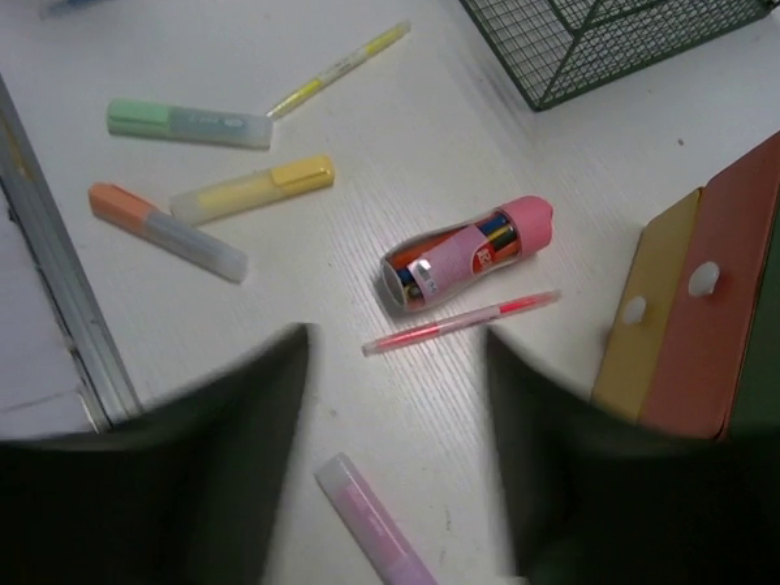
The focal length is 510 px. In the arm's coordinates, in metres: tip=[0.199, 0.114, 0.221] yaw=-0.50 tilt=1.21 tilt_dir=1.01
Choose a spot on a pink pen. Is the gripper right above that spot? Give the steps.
Pink pen: at (462, 322)
Spot straight below the gripper: (361, 399)
Offset right in the picture ≈ 0.070 m
Offset up in the picture ≈ 0.055 m
Picture right, in the arm's axes = (cos(yaw), sin(yaw)) = (cos(-0.50), sin(-0.50)) = (0.878, -0.479)
Picture up, in the arm's axes = (-sin(yaw), cos(yaw)) = (0.479, 0.878)
Move = offset right · picture right + offset up · picture up = 0.070 · (0.878, -0.479) + 0.055 · (0.479, 0.878) = (0.088, 0.015) m
Goal = tip + move = (0.199, 0.114) + (0.088, 0.015) = (0.287, 0.129) m
Distance to move = √(0.088² + 0.015²) = 0.089 m
Lined up (within 0.02 m)? 0.089 ≥ 0.02, so no
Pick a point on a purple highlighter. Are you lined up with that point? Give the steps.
Purple highlighter: at (378, 527)
Spot straight below the gripper: (361, 399)
Offset right in the picture ≈ 0.013 m
Offset up in the picture ≈ -0.080 m
Picture right, in the arm's axes = (cos(yaw), sin(yaw)) = (cos(-0.50), sin(-0.50)) = (0.878, -0.479)
Picture up, in the arm's axes = (-sin(yaw), cos(yaw)) = (0.479, 0.878)
Move = offset right · picture right + offset up · picture up = 0.013 · (0.878, -0.479) + (-0.080) · (0.479, 0.878) = (-0.027, -0.076) m
Goal = tip + move = (0.199, 0.114) + (-0.027, -0.076) = (0.172, 0.038) m
Distance to move = √((-0.027)² + (-0.076)²) = 0.081 m
Lined up (within 0.02 m)? 0.081 ≥ 0.02, so no
